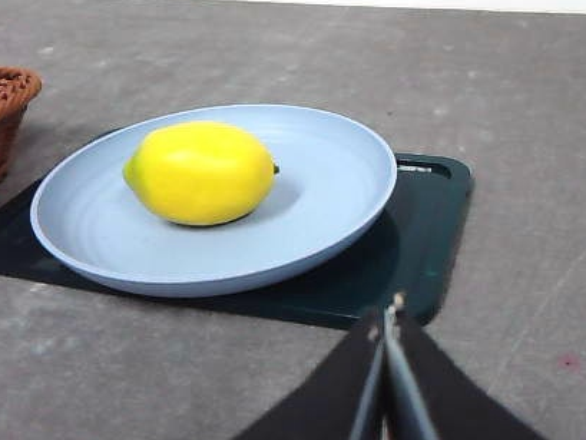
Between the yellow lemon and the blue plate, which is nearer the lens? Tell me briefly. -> the yellow lemon
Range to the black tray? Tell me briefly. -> Roughly 355 millimeters from the viewpoint.
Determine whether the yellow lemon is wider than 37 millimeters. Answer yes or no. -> yes
